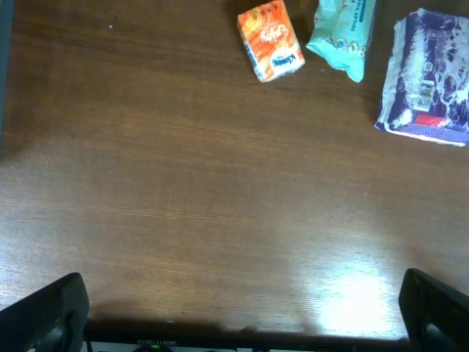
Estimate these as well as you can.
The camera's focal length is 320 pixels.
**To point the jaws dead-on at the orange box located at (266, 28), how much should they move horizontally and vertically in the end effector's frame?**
The sideways and vertical offset from the gripper's axis to the orange box located at (266, 28) is 2.2 centimeters right and 6.5 centimeters up.

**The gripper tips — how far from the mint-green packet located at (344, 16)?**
About 33.2 centimeters from the mint-green packet located at (344, 16).

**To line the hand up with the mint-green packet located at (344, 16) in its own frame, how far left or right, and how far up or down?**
To center the mint-green packet located at (344, 16) on the tool axis, the gripper moves 10.5 centimeters right and 7.8 centimeters up.

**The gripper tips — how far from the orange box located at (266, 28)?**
About 31.4 centimeters from the orange box located at (266, 28).

